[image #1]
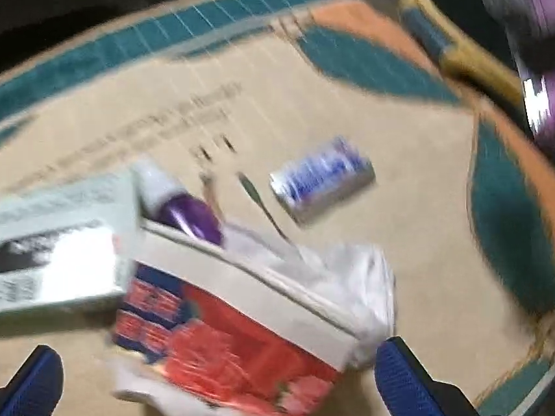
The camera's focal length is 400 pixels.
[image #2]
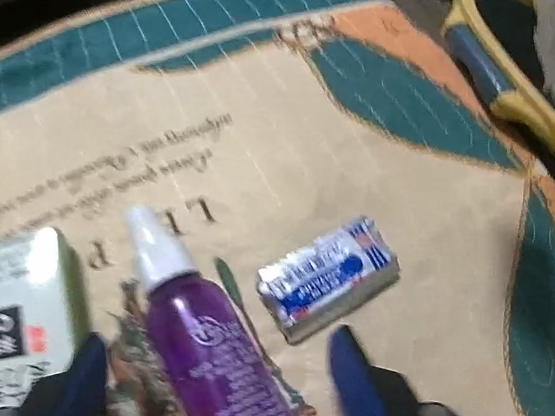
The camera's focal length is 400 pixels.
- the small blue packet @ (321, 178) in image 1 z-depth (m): 0.209
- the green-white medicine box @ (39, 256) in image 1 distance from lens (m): 0.184
